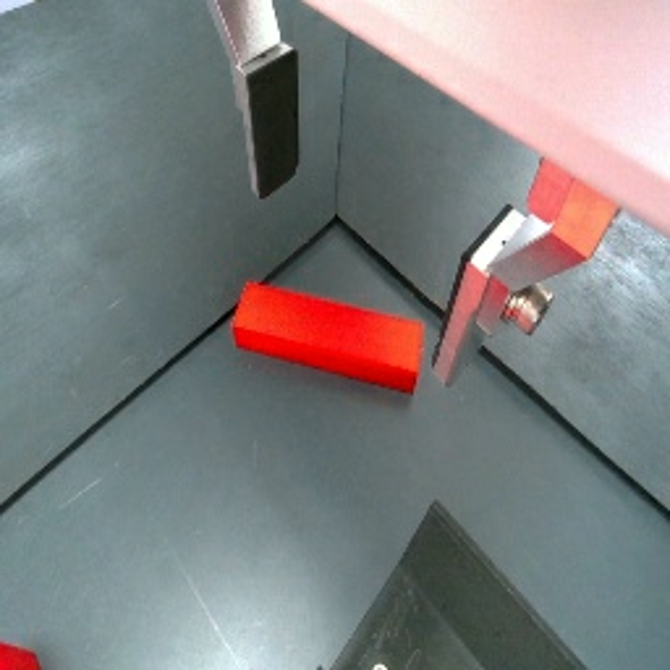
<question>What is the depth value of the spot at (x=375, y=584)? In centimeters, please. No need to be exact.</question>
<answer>Approx. 26 cm.</answer>
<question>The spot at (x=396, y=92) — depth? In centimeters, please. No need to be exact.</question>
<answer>Approx. 38 cm.</answer>
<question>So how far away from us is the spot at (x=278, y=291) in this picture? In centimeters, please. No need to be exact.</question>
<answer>Approx. 34 cm.</answer>
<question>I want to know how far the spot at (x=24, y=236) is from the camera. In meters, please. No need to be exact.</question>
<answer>Approx. 0.28 m.</answer>
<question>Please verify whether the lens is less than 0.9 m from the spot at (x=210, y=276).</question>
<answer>Yes.</answer>
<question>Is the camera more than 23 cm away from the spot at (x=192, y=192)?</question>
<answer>Yes.</answer>
